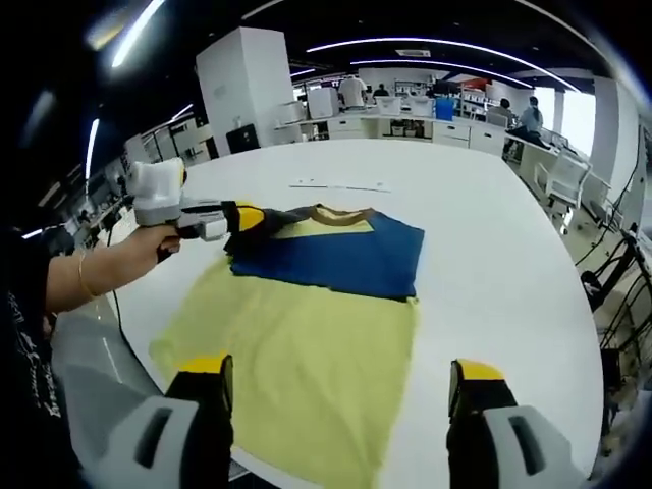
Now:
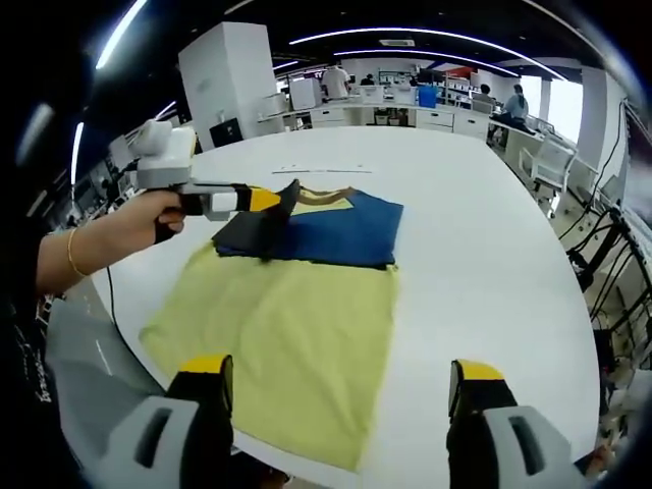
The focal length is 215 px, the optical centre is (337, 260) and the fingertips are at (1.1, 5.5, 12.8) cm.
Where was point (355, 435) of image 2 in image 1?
[369, 467]
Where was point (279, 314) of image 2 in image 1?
[293, 341]
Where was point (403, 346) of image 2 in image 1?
[420, 381]
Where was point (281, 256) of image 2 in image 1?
[297, 280]
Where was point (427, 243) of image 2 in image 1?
[447, 274]
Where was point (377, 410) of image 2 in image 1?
[392, 443]
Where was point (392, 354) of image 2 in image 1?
[409, 388]
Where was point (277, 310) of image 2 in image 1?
[291, 336]
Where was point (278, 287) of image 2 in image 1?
[293, 313]
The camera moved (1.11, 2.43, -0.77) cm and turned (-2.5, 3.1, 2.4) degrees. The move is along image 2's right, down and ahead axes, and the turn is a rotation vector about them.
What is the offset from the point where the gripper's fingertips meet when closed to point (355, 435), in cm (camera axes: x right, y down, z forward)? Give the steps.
Same point in image 1: (369, 467)
Lens distortion: too large to triangulate
Depth ~ 14.2 cm
Right of the camera ~ 1.6 cm
Down from the camera ~ 15.4 cm
Offset = (right, down, depth) - fingertips = (1.6, 15.4, 14.2) - (1.1, 5.5, 12.8) = (0.5, 9.9, 1.4) cm
Is that point where the fingertips would close? no
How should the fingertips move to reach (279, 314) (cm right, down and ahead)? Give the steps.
Same point in image 1: (293, 341)
Lens distortion: too large to triangulate
Depth ~ 24.4 cm
Right of the camera ~ -6.9 cm
Down from the camera ~ 6.4 cm
Offset = (right, down, depth) - fingertips = (-6.9, 6.4, 24.4) - (1.1, 5.5, 12.8) = (-8.0, 0.9, 11.6) cm
Is that point where the fingertips would close? no
